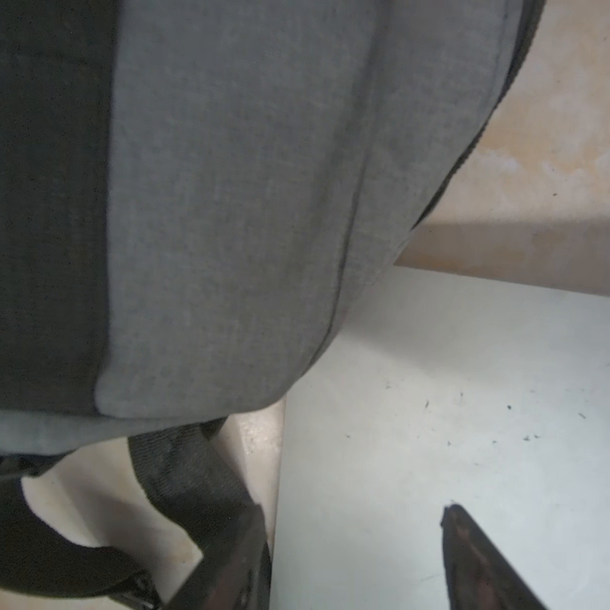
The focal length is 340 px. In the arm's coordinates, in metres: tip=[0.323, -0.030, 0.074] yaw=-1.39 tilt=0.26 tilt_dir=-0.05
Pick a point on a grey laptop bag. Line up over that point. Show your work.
Grey laptop bag: at (213, 210)
Where the gripper would land: (326, 401)
Error right in the image ≈ -0.030 m
Error up in the image ≈ 0.075 m
Image right, in the arm's axes = (cos(yaw), sin(yaw)) = (cos(-1.39), sin(-1.39)) = (0.180, -0.984)
Image up, in the arm's axes = (-sin(yaw), cos(yaw)) = (0.984, 0.180)
Move = error right · image right + error up · image up = -0.030 · (0.180, -0.984) + 0.075 · (0.984, 0.180) = (0.068, 0.043) m
New position = tip + move = (0.323, -0.030) + (0.068, 0.043) = (0.391, 0.013) m
Length of the move = √(0.068² + 0.043²) = 0.080 m
Lined up before the move (within 0.02 m)? 0.080 ≥ 0.02, so no
